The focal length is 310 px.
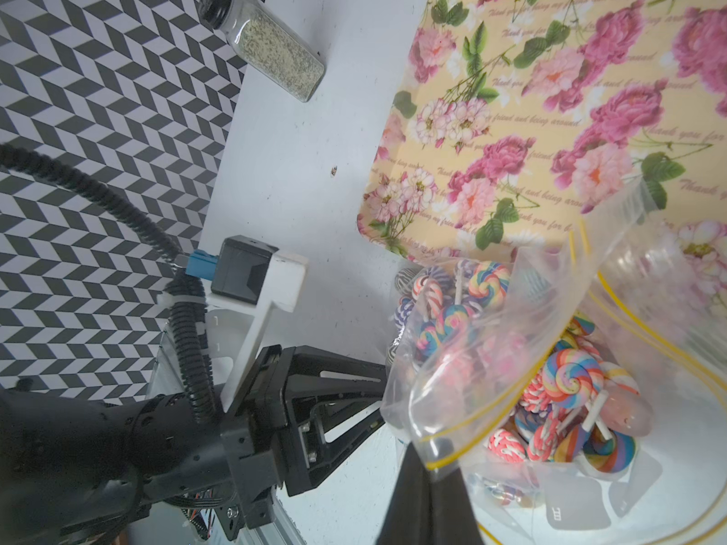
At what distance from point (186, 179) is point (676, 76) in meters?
0.65

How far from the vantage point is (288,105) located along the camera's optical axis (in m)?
0.43

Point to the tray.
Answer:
[543,94]

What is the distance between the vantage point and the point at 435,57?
10.47 inches

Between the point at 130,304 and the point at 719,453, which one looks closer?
the point at 719,453

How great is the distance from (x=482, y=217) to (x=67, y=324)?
2.203 feet

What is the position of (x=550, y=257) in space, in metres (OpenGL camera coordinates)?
(0.111, 0.008, -0.167)

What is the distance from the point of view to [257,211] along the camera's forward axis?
44.1cm

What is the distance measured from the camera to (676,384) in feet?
0.41

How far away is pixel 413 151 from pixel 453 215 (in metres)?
0.07

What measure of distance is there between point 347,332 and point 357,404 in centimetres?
8.5

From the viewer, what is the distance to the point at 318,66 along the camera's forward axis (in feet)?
1.25

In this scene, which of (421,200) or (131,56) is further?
(131,56)

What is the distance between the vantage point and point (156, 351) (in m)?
0.66

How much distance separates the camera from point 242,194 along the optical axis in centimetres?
48.3

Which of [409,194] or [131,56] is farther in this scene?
[131,56]

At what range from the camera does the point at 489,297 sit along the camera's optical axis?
16.8cm

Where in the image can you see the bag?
(453, 377)

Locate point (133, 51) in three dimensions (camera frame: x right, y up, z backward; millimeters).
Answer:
(-330, 301, -508)
